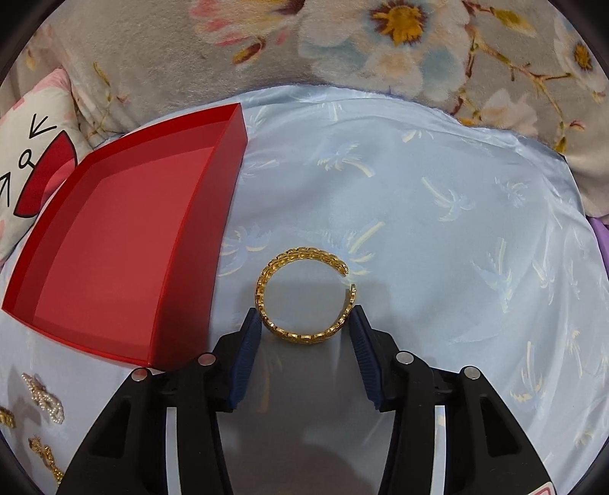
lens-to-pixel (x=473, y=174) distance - 6.9 in
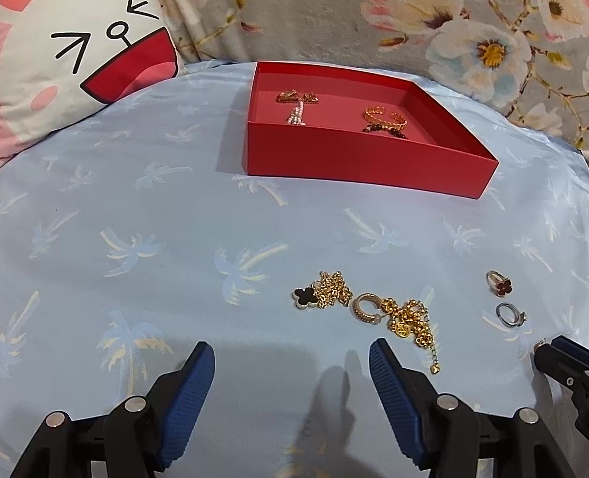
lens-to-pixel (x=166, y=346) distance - 5.1 in
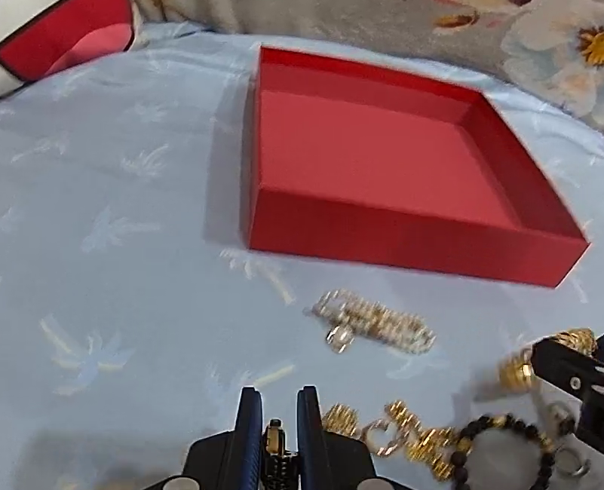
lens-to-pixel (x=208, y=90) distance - 17.0 in
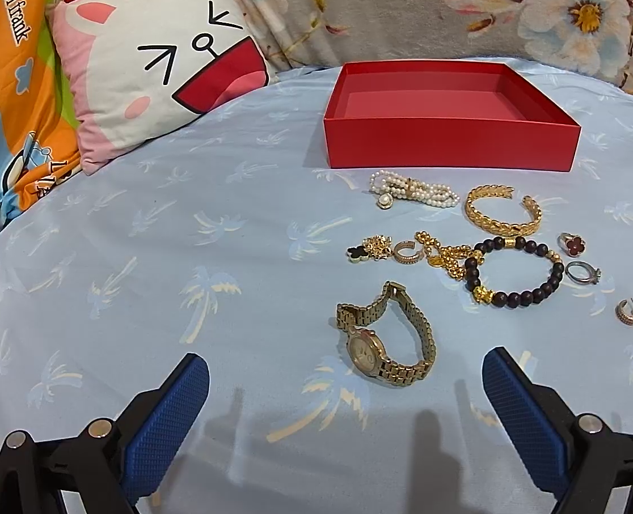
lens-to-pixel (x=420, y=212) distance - 9.6 in
